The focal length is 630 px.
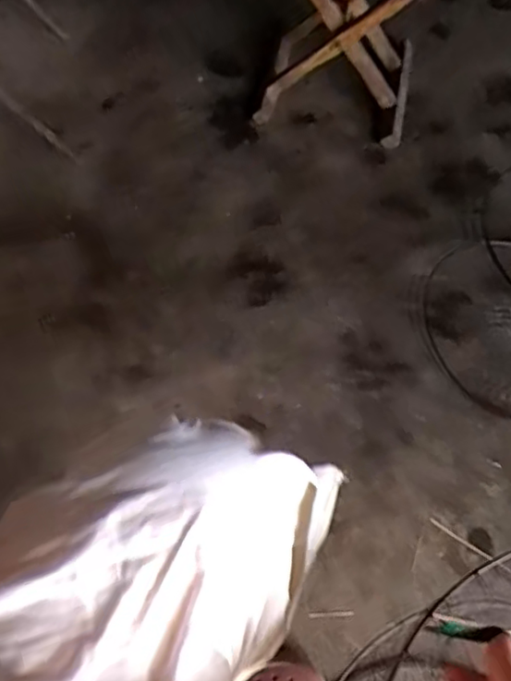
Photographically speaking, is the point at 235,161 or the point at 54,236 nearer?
the point at 54,236

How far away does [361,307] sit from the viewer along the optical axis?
0.92 m

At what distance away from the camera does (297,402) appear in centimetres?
85.4

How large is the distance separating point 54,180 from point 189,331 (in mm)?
431

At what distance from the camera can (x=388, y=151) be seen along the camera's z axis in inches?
44.16

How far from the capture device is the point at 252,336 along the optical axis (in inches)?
35.84

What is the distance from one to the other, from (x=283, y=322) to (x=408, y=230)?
10.40 inches

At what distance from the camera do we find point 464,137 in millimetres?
1139

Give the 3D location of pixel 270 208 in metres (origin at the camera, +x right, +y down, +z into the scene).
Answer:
(0.025, -0.219, 1.055)

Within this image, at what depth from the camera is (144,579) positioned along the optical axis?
0.29 m

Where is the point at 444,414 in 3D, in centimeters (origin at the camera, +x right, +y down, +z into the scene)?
(26.0, 10.2, 85.0)

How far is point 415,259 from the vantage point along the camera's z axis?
3.146ft

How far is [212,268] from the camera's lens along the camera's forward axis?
37.96 inches

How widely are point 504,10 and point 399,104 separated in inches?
15.24

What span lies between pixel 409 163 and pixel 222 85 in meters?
0.38

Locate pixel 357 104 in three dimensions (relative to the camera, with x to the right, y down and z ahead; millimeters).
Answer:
(177, -409, 1109)

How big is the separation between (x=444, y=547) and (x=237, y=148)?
2.459 ft

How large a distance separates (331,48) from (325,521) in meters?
0.89

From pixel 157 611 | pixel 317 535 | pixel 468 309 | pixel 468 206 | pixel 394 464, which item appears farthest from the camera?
pixel 468 206

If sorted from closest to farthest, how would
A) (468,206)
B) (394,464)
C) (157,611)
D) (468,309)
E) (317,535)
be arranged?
(157,611) < (317,535) < (394,464) < (468,309) < (468,206)

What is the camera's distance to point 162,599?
0.30 meters

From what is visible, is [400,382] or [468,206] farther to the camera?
[468,206]

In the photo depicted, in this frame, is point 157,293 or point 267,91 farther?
point 267,91
